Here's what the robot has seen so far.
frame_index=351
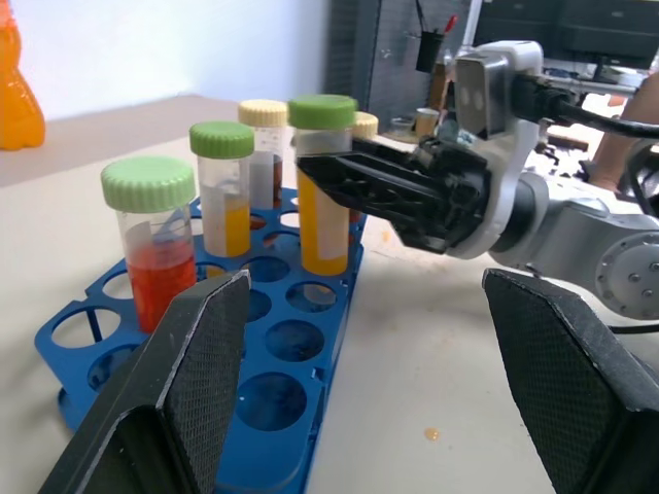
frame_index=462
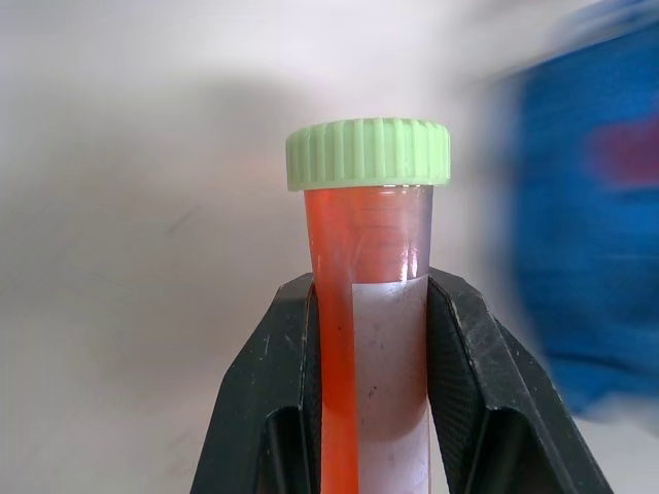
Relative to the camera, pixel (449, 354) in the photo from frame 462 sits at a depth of 7.1 cm.
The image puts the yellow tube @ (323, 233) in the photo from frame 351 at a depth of 22.5 cm.
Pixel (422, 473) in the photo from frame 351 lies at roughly 18.3 cm from the camera.
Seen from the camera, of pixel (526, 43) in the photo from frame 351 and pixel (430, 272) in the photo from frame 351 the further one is pixel (430, 272) in the photo from frame 351.
